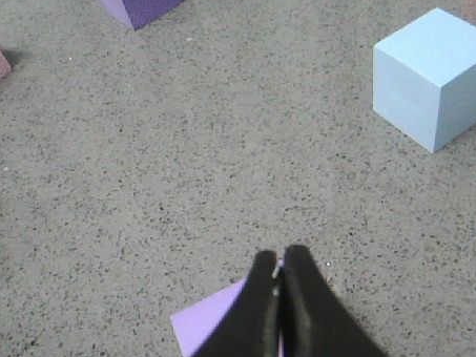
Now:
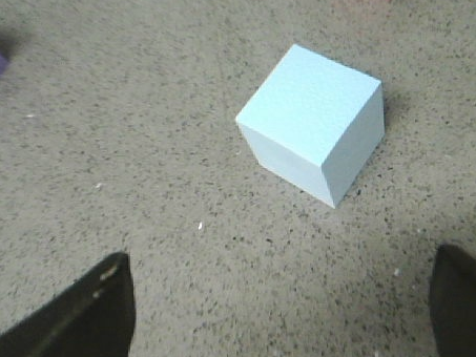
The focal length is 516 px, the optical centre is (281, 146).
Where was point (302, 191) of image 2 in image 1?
[405, 136]
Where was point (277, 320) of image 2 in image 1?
[360, 219]
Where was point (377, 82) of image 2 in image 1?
out of view
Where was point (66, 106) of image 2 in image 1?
[220, 38]
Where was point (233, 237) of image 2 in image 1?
[336, 154]
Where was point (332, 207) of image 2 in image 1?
[430, 152]
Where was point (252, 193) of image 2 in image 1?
[361, 128]
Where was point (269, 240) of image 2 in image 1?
[367, 163]
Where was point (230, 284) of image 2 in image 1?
[325, 184]
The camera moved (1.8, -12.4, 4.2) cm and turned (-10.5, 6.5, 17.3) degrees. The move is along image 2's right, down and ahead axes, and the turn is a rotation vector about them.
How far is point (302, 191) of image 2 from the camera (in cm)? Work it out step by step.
Same point in image 1: (405, 136)
Lens distortion: small
Corrected for the turn = (405, 136) rotated by (10.5, -6.5, -17.3) degrees = (325, 14)
Parallax in y = 14 - 191 = -177 px
Pixels from centre = 14 - 146 = -132 px
Depth = (focal length * move down - pixels from centre * move ahead) / parallax = (516 * (-12.4) - (-132) * 4.2) / (-177) = (-6398.4 - (-554.4)) / (-177) = -5844 / (-177) = 33.0 cm
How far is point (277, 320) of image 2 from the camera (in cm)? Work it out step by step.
Same point in image 1: (360, 219)
Lens distortion: small
Corrected for the turn = (360, 219) rotated by (10.5, -6.5, -17.3) degrees = (305, 107)
Parallax in y = 107 - 320 = -213 px
Pixels from centre = 107 - 146 = -39 px
Depth = (focal length * move down - pixels from centre * move ahead) / parallax = (516 * (-12.4) - (-39) * 4.2) / (-213) = (-6398.4 - (-163.8)) / (-213) = -6234.6 / (-213) = 29.3 cm
